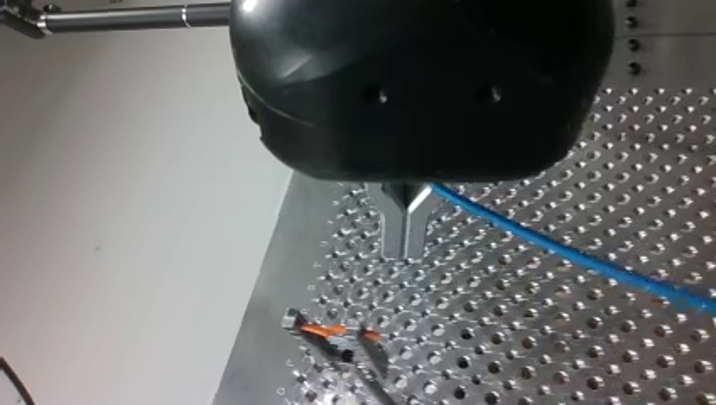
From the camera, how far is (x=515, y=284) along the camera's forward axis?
0.367 m

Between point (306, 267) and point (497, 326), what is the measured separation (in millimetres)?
155

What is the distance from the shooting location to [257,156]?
1.492m

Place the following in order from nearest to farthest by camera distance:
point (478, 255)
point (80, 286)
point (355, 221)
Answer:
1. point (478, 255)
2. point (355, 221)
3. point (80, 286)

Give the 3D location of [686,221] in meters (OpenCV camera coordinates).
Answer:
(0.228, 0.006, 0.362)

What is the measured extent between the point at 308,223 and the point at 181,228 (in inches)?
42.56

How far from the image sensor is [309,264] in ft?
1.366

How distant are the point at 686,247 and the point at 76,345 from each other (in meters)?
1.366

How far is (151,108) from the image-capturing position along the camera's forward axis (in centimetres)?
170.3

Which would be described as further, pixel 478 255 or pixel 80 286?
pixel 80 286

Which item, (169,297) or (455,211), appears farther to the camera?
(169,297)

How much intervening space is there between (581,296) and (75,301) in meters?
1.373

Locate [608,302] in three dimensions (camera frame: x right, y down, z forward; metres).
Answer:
(0.165, 0.060, 0.345)

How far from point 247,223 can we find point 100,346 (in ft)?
1.536

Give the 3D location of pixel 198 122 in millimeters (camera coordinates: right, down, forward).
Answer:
(-515, -287, 1617)

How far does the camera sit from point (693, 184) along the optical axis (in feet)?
1.234

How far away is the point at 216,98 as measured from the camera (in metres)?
1.653

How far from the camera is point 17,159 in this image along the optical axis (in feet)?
5.667

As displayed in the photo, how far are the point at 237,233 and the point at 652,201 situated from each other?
113.8cm

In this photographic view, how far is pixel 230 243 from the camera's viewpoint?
136.3 centimetres

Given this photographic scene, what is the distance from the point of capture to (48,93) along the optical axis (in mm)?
1871

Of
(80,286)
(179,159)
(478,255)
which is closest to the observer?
(478,255)
